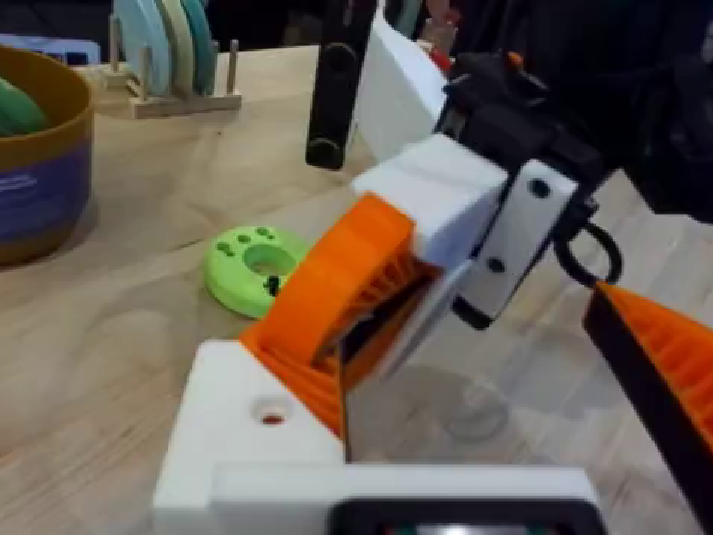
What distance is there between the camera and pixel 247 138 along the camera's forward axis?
573 mm

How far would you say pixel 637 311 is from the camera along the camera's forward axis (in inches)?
6.21

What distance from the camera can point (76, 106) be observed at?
1.218 feet

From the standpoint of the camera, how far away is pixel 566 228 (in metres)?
0.210

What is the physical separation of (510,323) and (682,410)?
1.074ft

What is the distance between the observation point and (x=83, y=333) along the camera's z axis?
1.069 feet

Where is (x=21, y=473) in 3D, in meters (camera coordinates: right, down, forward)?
(-0.161, 0.099, 0.255)

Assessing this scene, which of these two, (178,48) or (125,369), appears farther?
(178,48)

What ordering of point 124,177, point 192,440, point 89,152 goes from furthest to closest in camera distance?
point 124,177
point 89,152
point 192,440

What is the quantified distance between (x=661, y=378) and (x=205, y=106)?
1.814 ft

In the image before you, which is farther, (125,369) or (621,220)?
(621,220)

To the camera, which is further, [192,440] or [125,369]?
[125,369]

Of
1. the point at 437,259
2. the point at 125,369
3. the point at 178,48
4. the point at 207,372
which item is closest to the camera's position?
the point at 207,372

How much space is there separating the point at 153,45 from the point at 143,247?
0.735ft

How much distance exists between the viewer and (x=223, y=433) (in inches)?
4.42

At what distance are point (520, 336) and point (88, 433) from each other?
0.319 m

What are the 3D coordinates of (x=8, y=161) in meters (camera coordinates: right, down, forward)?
(-0.194, -0.059, 0.297)

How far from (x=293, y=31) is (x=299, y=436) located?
273.3 cm

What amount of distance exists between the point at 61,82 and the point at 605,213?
1.948 ft

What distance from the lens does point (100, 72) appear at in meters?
0.596

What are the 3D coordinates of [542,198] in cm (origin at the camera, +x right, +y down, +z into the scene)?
(6.5, -2.4, 19.2)

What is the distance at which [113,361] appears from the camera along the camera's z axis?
0.317 metres

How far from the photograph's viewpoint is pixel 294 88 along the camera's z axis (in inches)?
28.06
